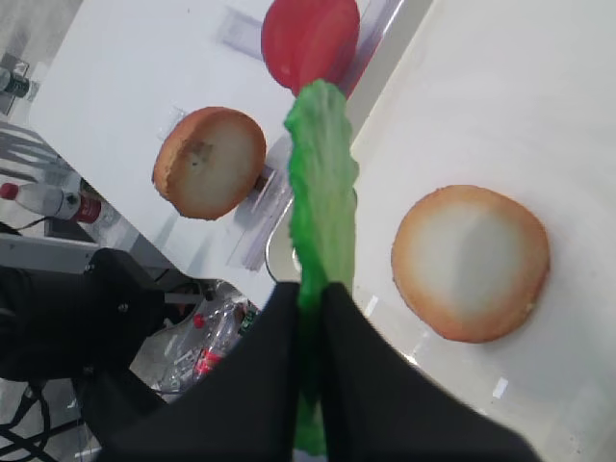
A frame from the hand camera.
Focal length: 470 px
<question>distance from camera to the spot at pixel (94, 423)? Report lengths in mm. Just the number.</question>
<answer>460</answer>
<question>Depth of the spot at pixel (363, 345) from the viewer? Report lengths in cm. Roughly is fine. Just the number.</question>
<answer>9</answer>
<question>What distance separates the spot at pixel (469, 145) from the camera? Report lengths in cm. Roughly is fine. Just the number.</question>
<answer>33</answer>
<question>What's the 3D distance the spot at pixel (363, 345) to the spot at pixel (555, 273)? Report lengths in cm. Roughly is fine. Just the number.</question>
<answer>24</answer>
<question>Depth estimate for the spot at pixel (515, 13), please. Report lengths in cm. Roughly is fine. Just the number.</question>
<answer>33</answer>
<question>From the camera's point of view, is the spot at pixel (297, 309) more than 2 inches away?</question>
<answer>Yep.</answer>
